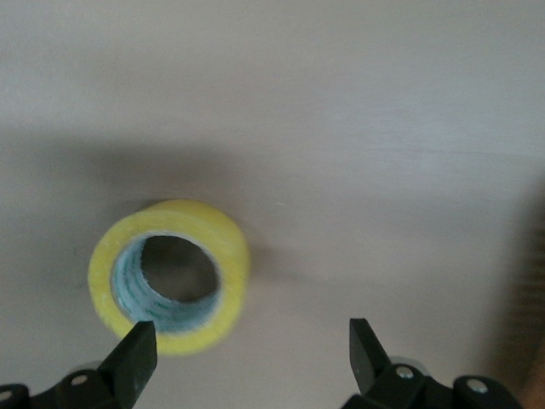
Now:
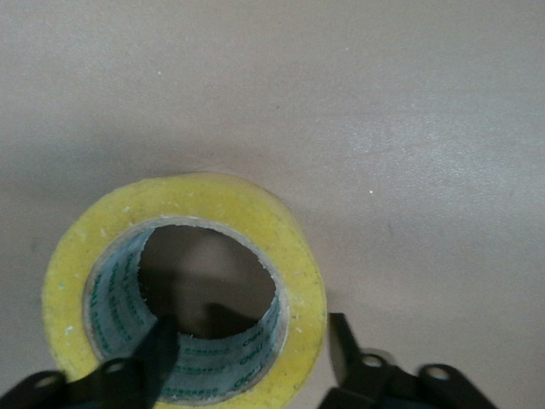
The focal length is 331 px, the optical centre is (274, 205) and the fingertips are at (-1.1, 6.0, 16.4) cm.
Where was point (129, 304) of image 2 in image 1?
[136, 283]
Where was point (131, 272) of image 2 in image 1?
[136, 263]
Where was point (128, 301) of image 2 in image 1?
[136, 281]
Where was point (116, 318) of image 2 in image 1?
[129, 291]
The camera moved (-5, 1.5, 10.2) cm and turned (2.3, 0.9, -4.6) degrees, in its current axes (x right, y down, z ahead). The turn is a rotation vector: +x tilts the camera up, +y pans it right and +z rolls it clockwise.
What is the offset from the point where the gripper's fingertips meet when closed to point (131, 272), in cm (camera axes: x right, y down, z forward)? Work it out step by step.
Match in image 1: (136, 263)
Lens distortion: small
Without the rotation = (136, 263) rotated by (-2.3, -0.9, 4.6) degrees = (124, 266)
Shift in x = 124 - 131 = -7 px, too small to triangulate
Estimated depth ≈ 16.3 cm
Right of the camera = (x - centre x) · depth / focal length = (131 - 274) · 16.3 / 331 = -7.0 cm
Down from the camera = (y - centre y) · depth / focal length = (272 - 205) · 16.3 / 331 = 3.3 cm
Offset = (right, down, depth) - fingertips = (-7.0, 3.3, 16.3) - (-1.1, 6.0, 16.4) = (-5.9, -2.7, -0.1) cm
If I closed now, would that point be between the fingertips? no
